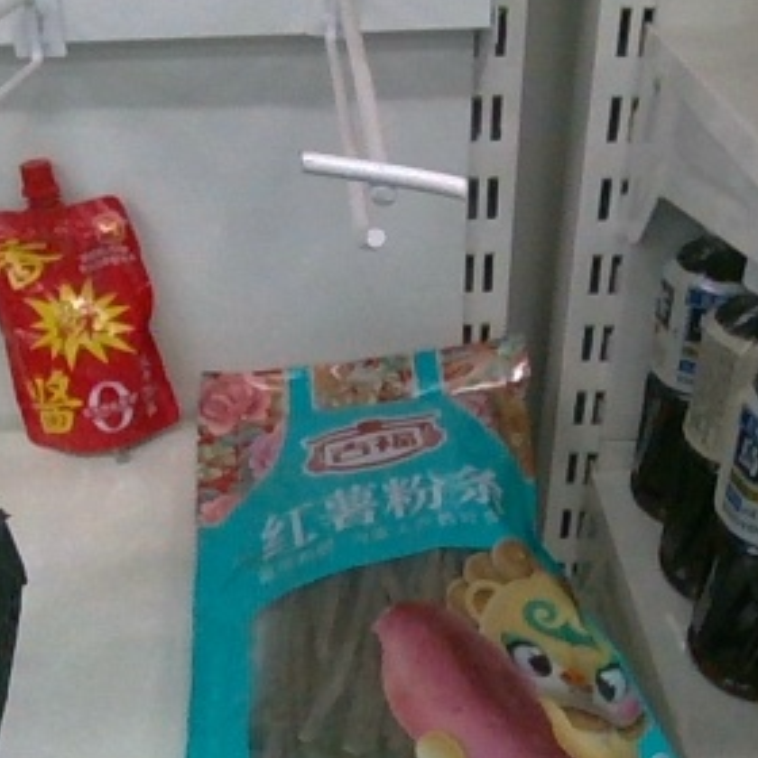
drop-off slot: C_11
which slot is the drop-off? The drop-off slot is C_11.
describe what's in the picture A store shelf display with a red spouted pouch on the left, a teal bag of sweet potato noodles in the middle, dark bottles on the right, and metal hooks above.
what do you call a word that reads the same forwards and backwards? a palindrome
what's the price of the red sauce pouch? I can't tell the price from this photo.
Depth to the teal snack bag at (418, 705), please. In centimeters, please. Around 43.1 cm.
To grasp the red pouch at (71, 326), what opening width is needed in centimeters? 9.1 cm, roughly.
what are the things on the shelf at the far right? dark bottles with labels
